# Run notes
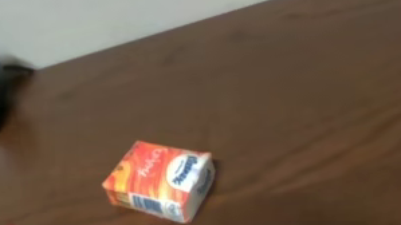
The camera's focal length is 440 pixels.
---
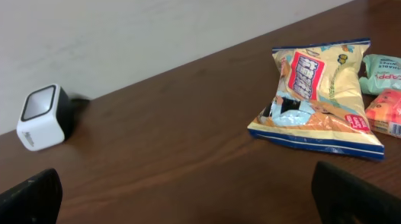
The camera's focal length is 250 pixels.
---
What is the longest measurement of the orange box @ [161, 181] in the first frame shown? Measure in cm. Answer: 7.5
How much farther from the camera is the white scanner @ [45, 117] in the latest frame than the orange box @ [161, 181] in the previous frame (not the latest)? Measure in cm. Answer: 14.5
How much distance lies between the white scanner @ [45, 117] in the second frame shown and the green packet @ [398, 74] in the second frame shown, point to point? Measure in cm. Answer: 54.8
